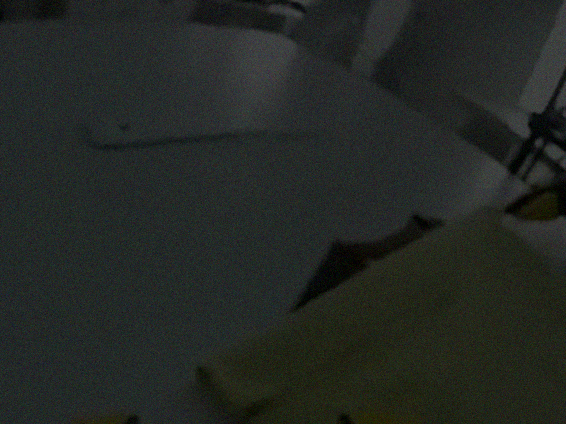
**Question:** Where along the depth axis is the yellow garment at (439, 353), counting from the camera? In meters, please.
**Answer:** 0.192

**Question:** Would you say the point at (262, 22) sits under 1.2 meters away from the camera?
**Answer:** No

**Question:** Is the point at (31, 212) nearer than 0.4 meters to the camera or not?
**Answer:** Yes

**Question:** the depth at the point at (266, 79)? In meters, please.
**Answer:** 0.572

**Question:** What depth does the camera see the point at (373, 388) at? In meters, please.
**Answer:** 0.160

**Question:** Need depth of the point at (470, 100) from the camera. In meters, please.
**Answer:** 2.025

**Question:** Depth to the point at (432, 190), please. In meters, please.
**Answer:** 0.419

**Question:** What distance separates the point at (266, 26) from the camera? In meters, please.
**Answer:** 2.525

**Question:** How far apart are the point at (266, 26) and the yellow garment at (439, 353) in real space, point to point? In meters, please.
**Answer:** 2.722

